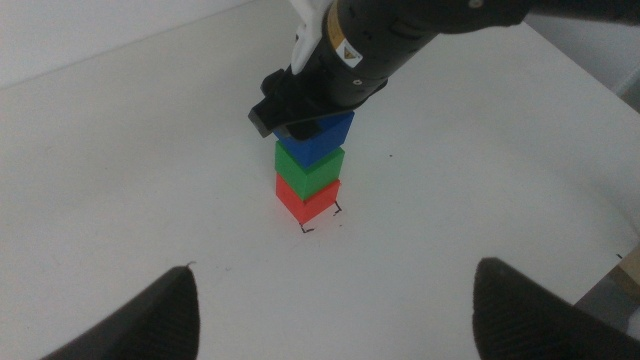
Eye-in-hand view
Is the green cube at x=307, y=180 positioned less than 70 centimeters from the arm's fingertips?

Yes.

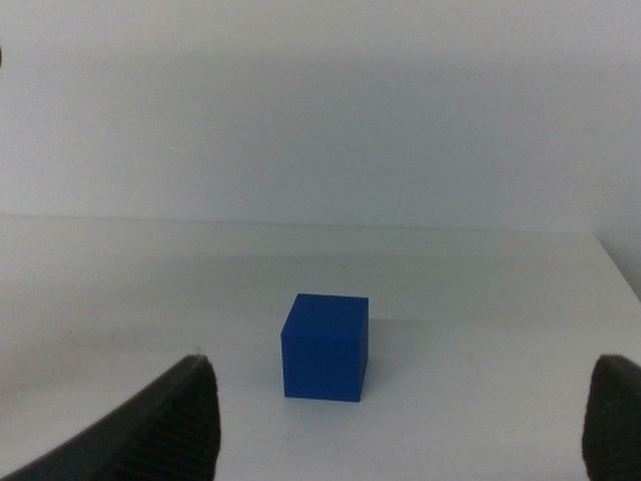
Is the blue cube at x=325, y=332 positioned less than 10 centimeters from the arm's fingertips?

No.

